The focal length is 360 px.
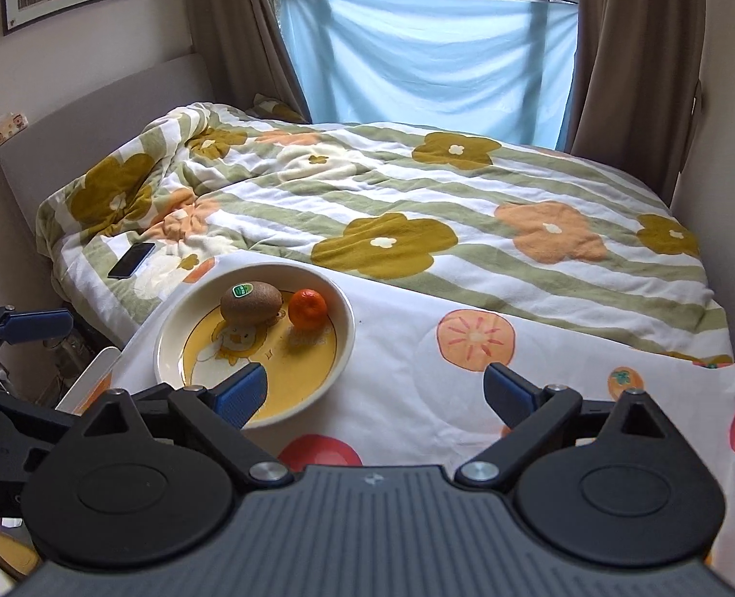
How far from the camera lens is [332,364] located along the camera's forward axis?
0.317 m

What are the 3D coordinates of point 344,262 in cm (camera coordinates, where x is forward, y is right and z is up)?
(70.7, -4.5, 7.1)

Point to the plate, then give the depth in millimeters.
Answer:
[341, 352], 308 millimeters

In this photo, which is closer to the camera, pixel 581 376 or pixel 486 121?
pixel 581 376

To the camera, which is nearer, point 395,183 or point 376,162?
point 395,183

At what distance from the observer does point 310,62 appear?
4.499ft

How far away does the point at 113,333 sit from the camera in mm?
656

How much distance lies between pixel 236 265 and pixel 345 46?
52.68 inches

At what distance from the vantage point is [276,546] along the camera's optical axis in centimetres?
4.1

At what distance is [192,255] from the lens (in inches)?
30.04

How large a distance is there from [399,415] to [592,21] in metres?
1.403

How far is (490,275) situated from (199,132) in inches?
41.67

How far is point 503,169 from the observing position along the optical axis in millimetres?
955

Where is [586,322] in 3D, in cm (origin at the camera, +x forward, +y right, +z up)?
(56.0, 39.2, -4.6)

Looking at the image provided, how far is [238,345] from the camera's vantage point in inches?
13.30

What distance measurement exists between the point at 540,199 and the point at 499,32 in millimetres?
801

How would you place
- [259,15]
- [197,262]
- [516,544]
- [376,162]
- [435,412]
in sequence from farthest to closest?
[259,15], [376,162], [197,262], [435,412], [516,544]

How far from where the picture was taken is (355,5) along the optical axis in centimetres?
113.0

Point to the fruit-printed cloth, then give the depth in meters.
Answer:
(416, 371), 0.318 meters
